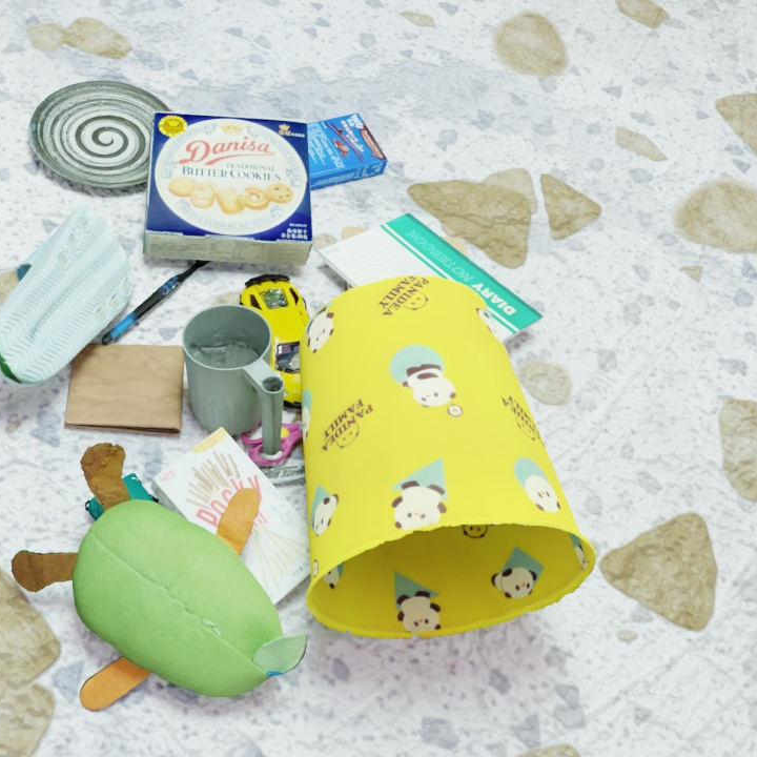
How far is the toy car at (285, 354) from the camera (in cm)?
100.2
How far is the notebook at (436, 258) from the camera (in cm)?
105.7
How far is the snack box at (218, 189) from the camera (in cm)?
107.6
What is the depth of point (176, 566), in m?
0.77
